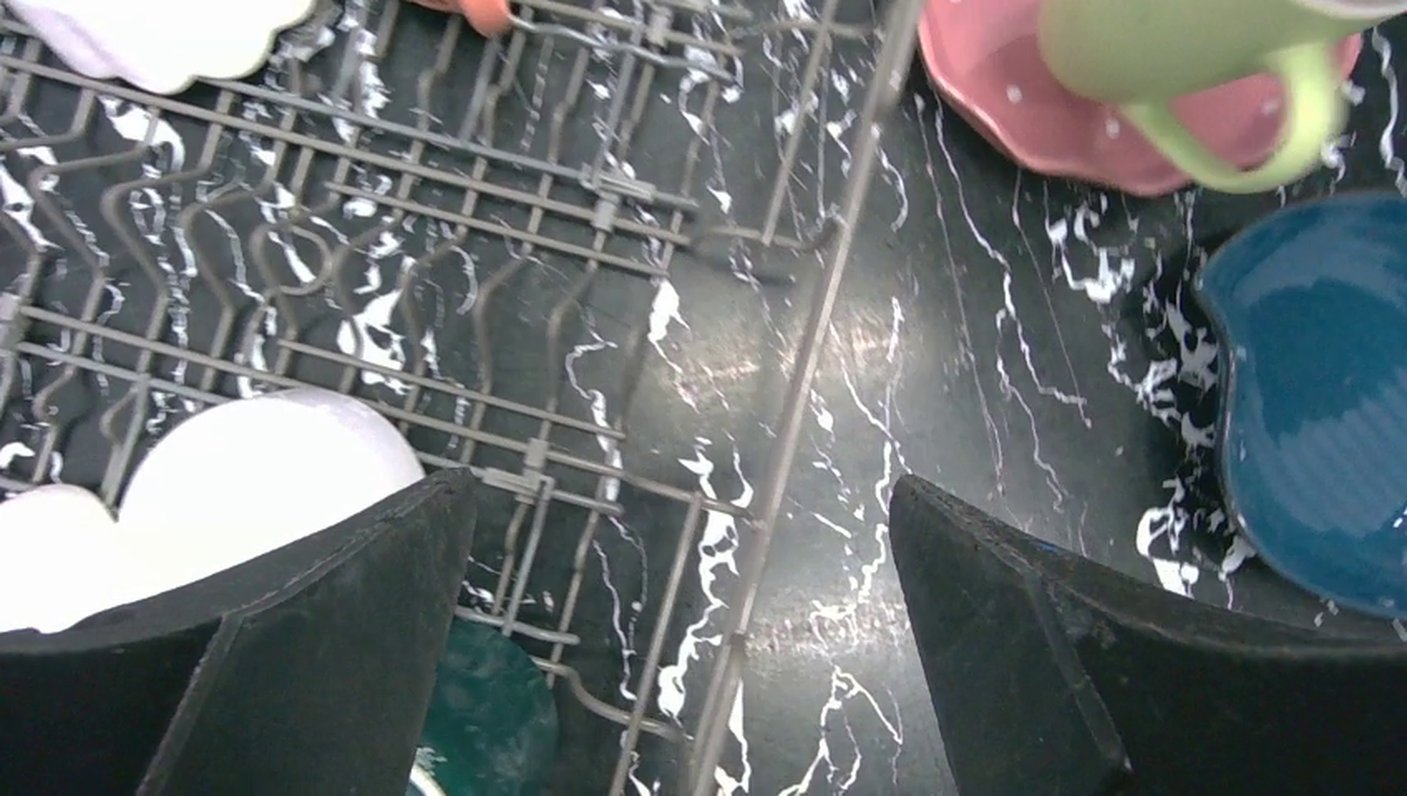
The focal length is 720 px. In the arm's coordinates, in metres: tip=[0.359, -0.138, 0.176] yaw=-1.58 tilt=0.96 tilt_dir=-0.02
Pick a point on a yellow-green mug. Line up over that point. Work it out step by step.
Yellow-green mug: at (1135, 53)
Spot straight below the gripper: (677, 478)
Offset right in the picture ≈ 0.148 m
Offset up in the picture ≈ 0.139 m
Picture right, in the arm's axes = (cos(yaw), sin(yaw)) = (cos(-1.58), sin(-1.58)) = (-0.009, -1.000)
Picture up, in the arm's axes = (-sin(yaw), cos(yaw)) = (1.000, -0.009)
Move = offset right × picture right + offset up × picture up = 0.148 × (-0.009, -1.000) + 0.139 × (1.000, -0.009) = (0.138, -0.149) m
Target = tip + move = (0.359, -0.138) + (0.138, -0.149) = (0.497, -0.287) m
Length of the move = √(0.138² + (-0.149)²) = 0.203 m
Lined up before moving (within 0.02 m)? 0.203 ≥ 0.02, so no
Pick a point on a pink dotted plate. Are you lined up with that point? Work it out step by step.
Pink dotted plate: at (1062, 133)
Spot straight below the gripper: (677, 478)
Offset right in the picture ≈ 0.162 m
Offset up in the picture ≈ 0.146 m
Picture right, in the arm's axes = (cos(yaw), sin(yaw)) = (cos(-1.58), sin(-1.58)) = (-0.009, -1.000)
Picture up, in the arm's axes = (-sin(yaw), cos(yaw)) = (1.000, -0.009)
Move = offset right × picture right + offset up × picture up = 0.162 × (-0.009, -1.000) + 0.146 × (1.000, -0.009) = (0.145, -0.163) m
Target = tip + move = (0.359, -0.138) + (0.145, -0.163) = (0.504, -0.301) m
Length of the move = √(0.145² + (-0.163)²) = 0.218 m
Lined up (within 0.02 m)? 0.218 ≥ 0.02, so no
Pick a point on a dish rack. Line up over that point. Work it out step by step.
Dish rack: at (379, 224)
Spot straight below the gripper: (677, 478)
Offset right in the picture ≈ -0.130 m
Offset up in the picture ≈ 0.108 m
Picture right, in the arm's axes = (cos(yaw), sin(yaw)) = (cos(-1.58), sin(-1.58)) = (-0.009, -1.000)
Picture up, in the arm's axes = (-sin(yaw), cos(yaw)) = (1.000, -0.009)
Move = offset right × picture right + offset up × picture up = -0.130 × (-0.009, -1.000) + 0.108 × (1.000, -0.009) = (0.109, 0.129) m
Target = tip + move = (0.359, -0.138) + (0.109, 0.129) = (0.468, -0.009) m
Length of the move = √(0.109² + 0.129²) = 0.169 m
Lined up before moving (within 0.02 m)? 0.169 ≥ 0.02, so no
